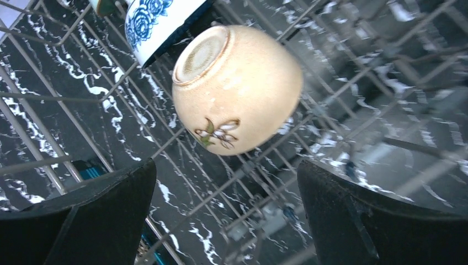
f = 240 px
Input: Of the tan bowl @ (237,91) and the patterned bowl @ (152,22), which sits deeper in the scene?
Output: The patterned bowl.
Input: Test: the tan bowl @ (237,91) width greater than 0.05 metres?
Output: Yes.
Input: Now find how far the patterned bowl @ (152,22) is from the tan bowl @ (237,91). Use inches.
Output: Roughly 3.9 inches.
